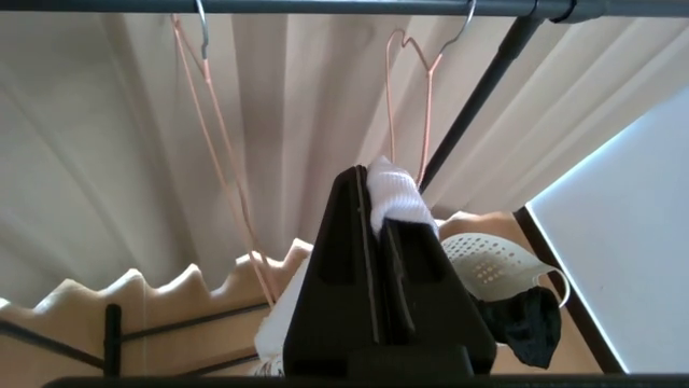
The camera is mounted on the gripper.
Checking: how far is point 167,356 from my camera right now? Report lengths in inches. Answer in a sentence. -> In this image, the depth of point 167,356 is roughly 45.1 inches.
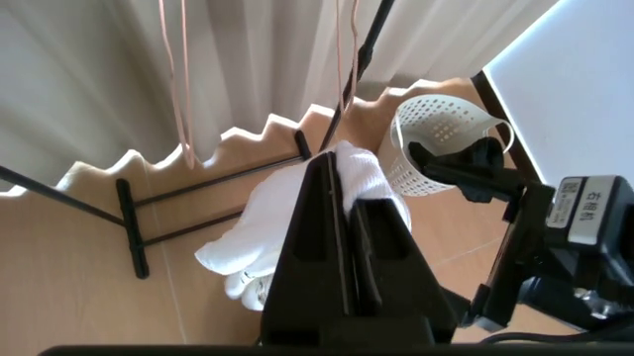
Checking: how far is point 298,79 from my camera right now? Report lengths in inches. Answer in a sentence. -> In this image, the depth of point 298,79 is roughly 44.9 inches.
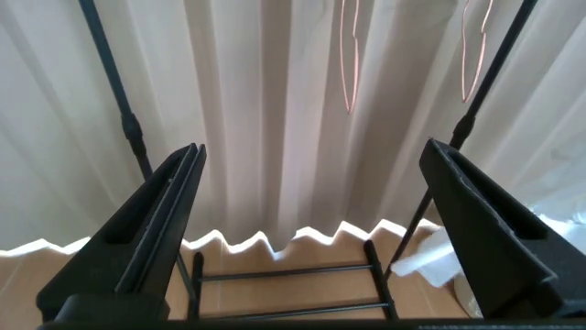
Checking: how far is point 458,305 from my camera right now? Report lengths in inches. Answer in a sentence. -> In this image, the depth of point 458,305 is roughly 47.2 inches.
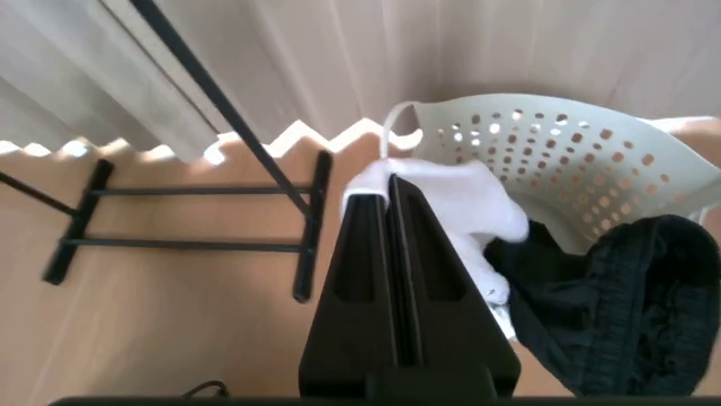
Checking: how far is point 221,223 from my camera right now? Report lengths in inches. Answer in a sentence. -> In this image, the depth of point 221,223 is roughly 39.3 inches.
